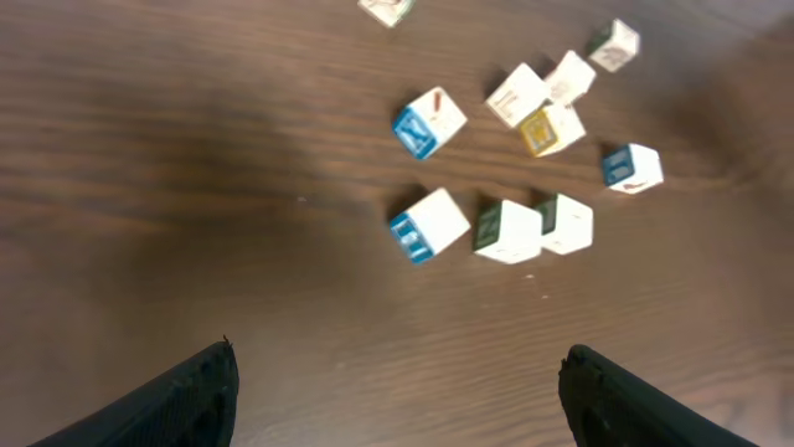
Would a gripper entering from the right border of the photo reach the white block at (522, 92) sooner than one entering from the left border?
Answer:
yes
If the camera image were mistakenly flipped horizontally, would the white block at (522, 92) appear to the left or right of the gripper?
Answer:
left
